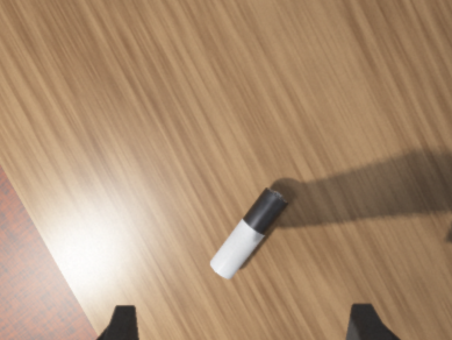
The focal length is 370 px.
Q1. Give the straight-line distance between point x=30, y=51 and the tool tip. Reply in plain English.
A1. The Euclidean distance from the gripper fingertips to point x=30, y=51 is 180 millimeters.

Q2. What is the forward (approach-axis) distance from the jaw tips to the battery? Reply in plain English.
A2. Along where the gripper points, the separation between its tips and the battery is 57 millimeters.

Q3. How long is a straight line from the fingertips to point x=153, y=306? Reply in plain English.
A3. From the fingertips, the distance to point x=153, y=306 comes to 93 millimeters.

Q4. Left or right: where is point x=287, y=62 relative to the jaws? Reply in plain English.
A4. From the hand's current position, point x=287, y=62 is to the right.

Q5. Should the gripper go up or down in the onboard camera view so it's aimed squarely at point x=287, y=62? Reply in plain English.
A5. As shown by the wrist cam, the gripper reaches point x=287, y=62 in aim by moving up.

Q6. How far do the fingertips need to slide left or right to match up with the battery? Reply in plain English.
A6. The TCP must translate sideways to align with the battery, by 7 millimeters right.

